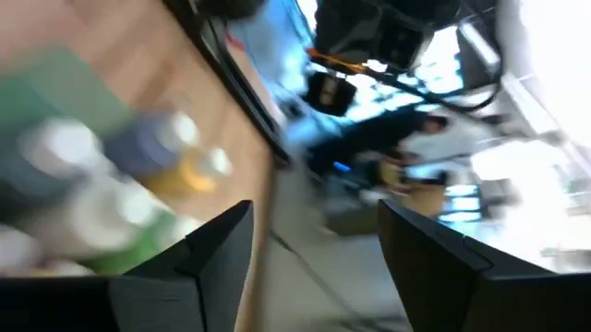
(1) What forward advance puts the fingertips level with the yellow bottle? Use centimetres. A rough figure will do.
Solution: 18 cm
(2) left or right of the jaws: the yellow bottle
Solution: Left
